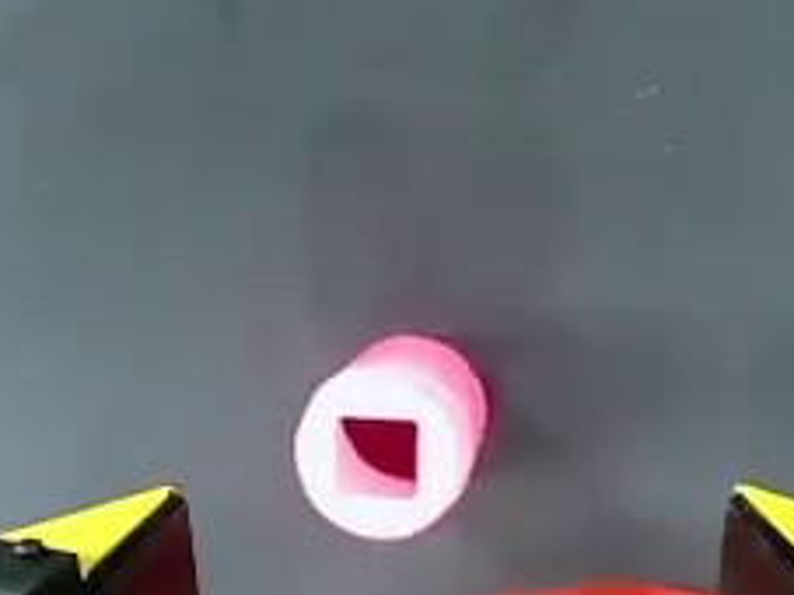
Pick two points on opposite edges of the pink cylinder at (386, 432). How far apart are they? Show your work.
Actual size: about 3.4 cm
Endpoints: (313, 396), (469, 474)
Apparent size = sqrt((469 - 313)^2 + (474 - 396)^2) = 174 px
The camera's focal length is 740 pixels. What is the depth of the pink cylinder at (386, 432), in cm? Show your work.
Depth = focal length * actual size / apparent size = 740 * 3.4 / 174 = 14.5 cm
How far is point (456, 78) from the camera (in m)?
0.194
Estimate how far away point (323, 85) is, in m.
0.196
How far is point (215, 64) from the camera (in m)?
0.198
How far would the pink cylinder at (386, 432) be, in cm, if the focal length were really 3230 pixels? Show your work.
Depth = focal length * actual size / apparent size = 3230 * 3.4 / 174 = 63.1 cm
